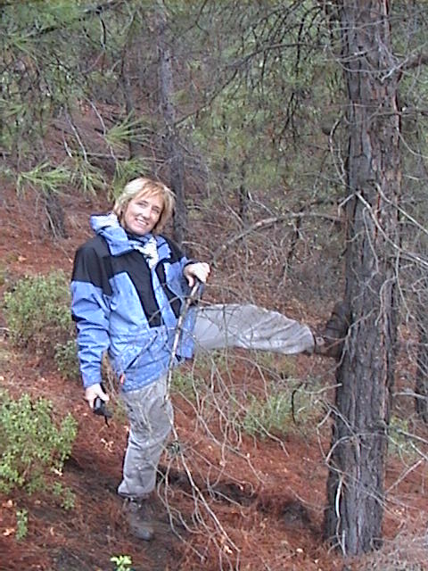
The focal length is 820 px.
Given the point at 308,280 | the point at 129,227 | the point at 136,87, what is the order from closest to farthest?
the point at 129,227 → the point at 308,280 → the point at 136,87

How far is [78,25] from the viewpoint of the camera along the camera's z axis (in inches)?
172

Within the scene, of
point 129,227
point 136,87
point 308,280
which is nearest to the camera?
point 129,227

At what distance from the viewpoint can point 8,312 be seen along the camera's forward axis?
7457mm

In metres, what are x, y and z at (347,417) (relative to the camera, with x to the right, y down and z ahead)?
(0.70, 0.69, 4.30)

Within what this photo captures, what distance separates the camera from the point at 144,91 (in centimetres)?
889

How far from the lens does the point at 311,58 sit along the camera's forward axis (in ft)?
15.8

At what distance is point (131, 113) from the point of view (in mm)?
4805

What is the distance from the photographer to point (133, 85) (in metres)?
8.95

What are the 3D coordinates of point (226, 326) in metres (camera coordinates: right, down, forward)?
(0.06, 0.18, 3.58)

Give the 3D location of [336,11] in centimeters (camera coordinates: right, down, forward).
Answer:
(63, -140, 417)

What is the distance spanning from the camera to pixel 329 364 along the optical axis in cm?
591

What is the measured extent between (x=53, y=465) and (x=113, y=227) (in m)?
1.67

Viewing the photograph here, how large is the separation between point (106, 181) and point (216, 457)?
211cm

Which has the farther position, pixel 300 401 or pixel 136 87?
pixel 136 87

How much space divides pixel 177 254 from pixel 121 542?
1565 mm

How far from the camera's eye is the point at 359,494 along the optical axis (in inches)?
172

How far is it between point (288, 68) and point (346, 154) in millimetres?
1119

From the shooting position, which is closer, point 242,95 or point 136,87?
point 242,95

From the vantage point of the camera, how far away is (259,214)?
5070 millimetres

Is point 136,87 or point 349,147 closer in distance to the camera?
point 349,147

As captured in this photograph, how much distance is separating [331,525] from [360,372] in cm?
102

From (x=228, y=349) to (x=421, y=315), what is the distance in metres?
0.99
